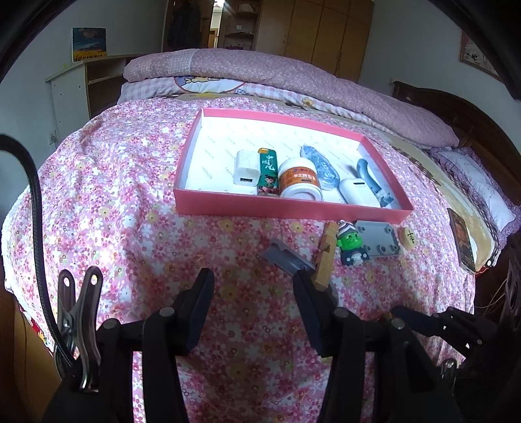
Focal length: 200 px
What's the depth to the pink flowered bedspread seen at 254,367? No need to be exact. Tell me briefly. Roughly 11 cm.
Compared to 5 cm, is the white charger seen at 246,173 wider? (Y/N) N.
If you stretched a string from the pink flowered bedspread seen at 254,367 straight to the white charger seen at 246,173, how long would it be? No need to be exact. Tell me briefly. Best guess: 17 cm.
